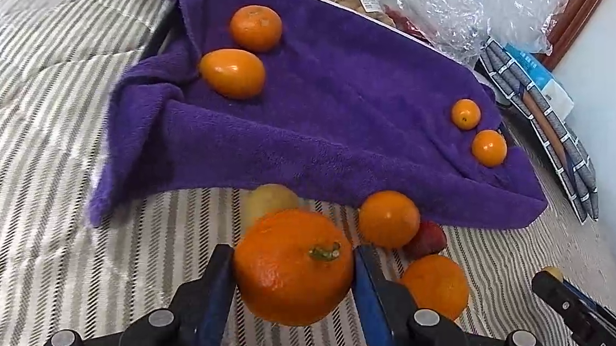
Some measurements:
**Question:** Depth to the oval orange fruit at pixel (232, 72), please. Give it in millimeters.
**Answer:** ~196 mm.

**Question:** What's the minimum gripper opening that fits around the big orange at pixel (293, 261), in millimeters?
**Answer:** ~38 mm.

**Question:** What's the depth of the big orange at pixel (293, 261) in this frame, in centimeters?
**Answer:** ~9.9 cm.

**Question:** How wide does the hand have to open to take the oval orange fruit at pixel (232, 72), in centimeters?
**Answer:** ~4.0 cm.

